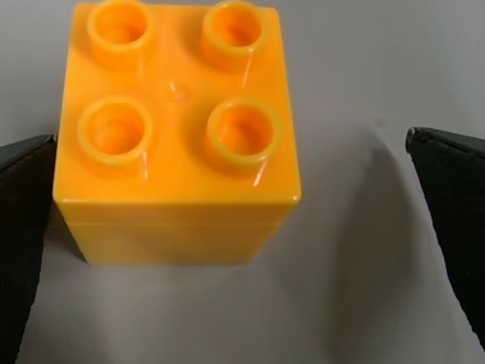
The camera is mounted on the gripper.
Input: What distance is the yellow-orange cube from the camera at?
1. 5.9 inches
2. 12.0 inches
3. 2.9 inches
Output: 3
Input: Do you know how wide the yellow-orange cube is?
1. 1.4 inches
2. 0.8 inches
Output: 1
